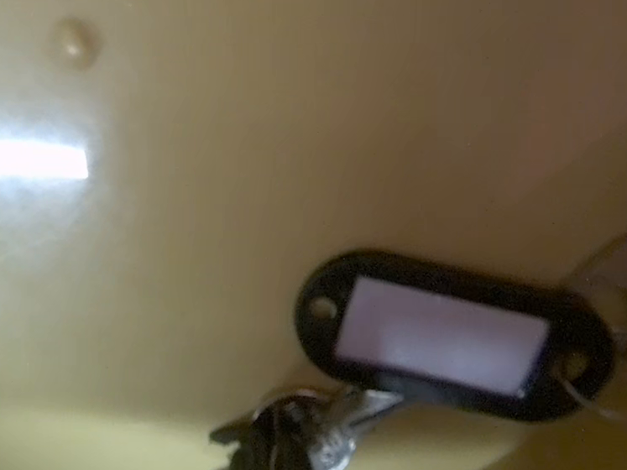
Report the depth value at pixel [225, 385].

0.099 m

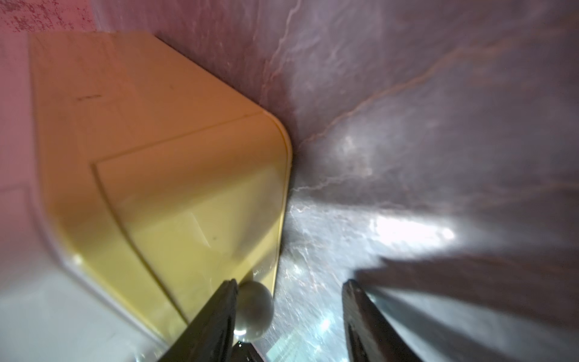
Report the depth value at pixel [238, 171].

0.071 m

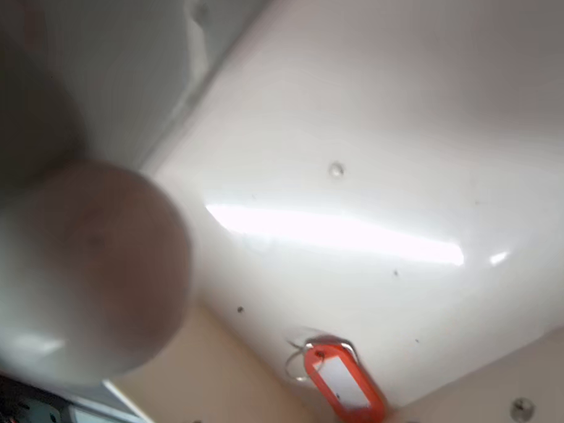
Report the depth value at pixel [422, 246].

0.154 m

